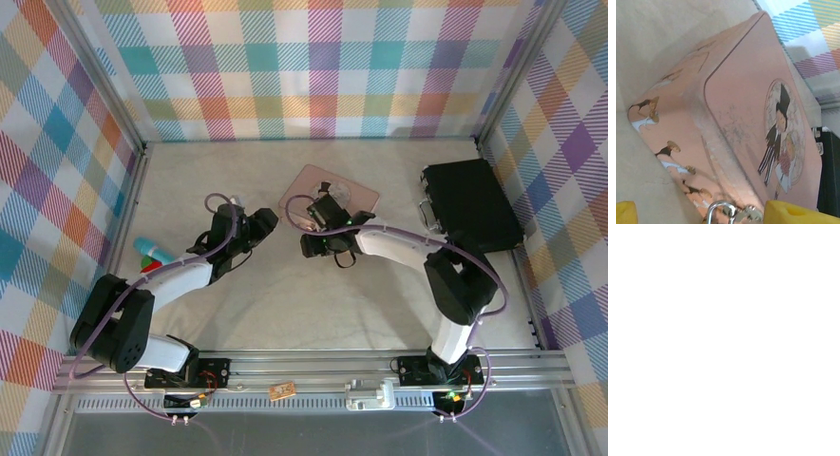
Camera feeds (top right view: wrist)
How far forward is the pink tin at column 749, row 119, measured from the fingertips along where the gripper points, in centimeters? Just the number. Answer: 10.6
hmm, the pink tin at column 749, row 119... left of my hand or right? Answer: right
